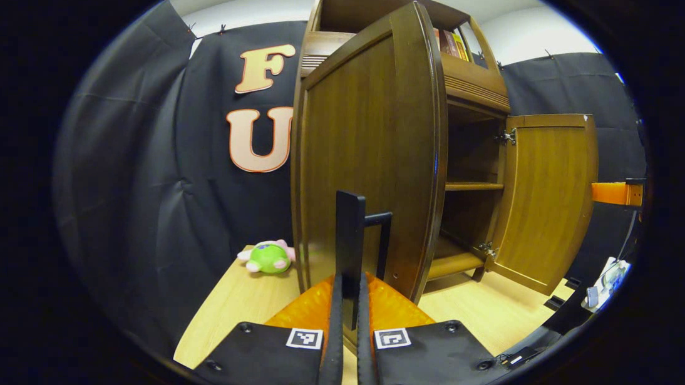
Using depth, how far is the point at <198, 87> from the green plush toy located at <268, 258>?
(a) 58.3cm
(b) 34.1cm
(c) 170.6cm
(d) 99.8cm

(d)

Along the viewing direction, how far away is the point at <190, 150>?
(a) 128.8cm
(b) 44.1cm
(c) 75.4cm

(c)

How much extra depth does the point at <183, 179> have over the green plush toy located at <268, 258>?
(a) 5.1cm
(b) 11.1cm

(b)

In terms of depth, which comes first from the camera: the point at <471, 109> or the point at <263, 195>?
(a) the point at <263, 195>
(b) the point at <471, 109>

(b)

Which sits further from the lens, the point at <220, 312> or the point at <221, 288>?
(a) the point at <221, 288>
(b) the point at <220, 312>

(a)

I'd like the distance from the camera to the point at <198, 87>.
(a) 151.0cm
(b) 69.4cm

(b)

